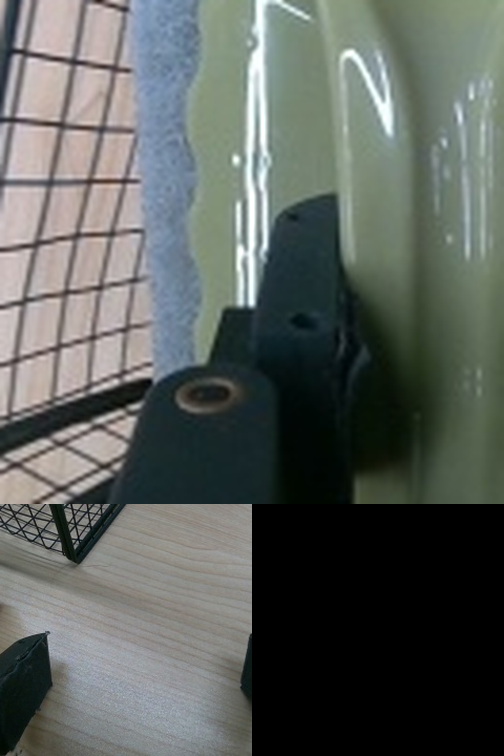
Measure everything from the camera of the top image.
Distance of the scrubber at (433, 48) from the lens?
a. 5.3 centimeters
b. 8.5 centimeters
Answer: b. 8.5 centimeters
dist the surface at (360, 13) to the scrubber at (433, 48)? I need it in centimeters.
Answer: 0.8 centimeters
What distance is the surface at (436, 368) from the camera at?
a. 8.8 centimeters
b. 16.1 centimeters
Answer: a. 8.8 centimeters
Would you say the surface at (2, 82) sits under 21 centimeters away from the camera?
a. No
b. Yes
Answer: b. Yes
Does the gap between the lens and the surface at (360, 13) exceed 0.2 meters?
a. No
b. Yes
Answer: a. No
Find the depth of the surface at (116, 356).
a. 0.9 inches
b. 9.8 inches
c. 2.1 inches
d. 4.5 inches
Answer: b. 9.8 inches
